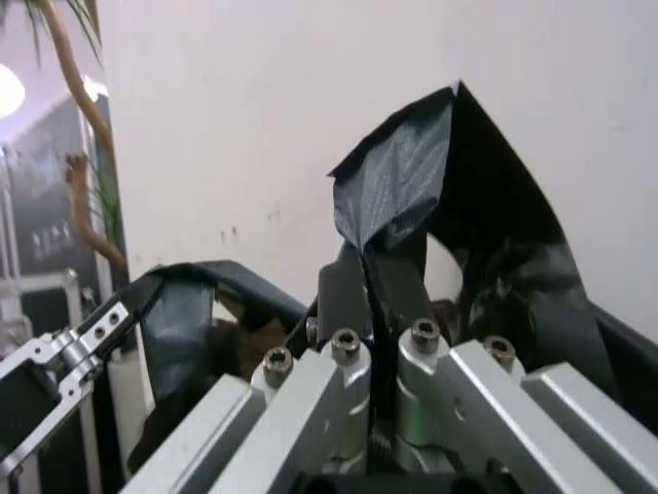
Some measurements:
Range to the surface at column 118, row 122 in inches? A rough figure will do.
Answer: Approximately 30 in.
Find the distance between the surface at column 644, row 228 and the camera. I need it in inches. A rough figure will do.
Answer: Looks like 14 in.
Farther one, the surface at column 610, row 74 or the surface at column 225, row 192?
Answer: I'd go with the surface at column 225, row 192.
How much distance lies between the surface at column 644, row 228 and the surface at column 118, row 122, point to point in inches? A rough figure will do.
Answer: About 37 in apart.
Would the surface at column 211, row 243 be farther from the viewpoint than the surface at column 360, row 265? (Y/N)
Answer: Y.
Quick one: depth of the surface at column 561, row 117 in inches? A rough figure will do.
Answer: The camera is 15 in from the surface at column 561, row 117.
